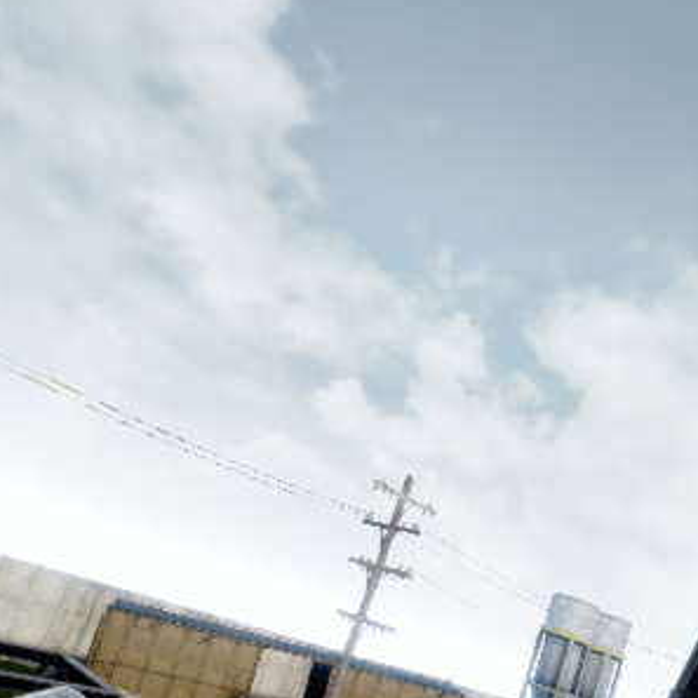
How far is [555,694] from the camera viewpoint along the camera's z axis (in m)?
55.5

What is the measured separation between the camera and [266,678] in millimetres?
33414

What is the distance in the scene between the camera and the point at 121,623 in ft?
79.1

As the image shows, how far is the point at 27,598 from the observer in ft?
91.7
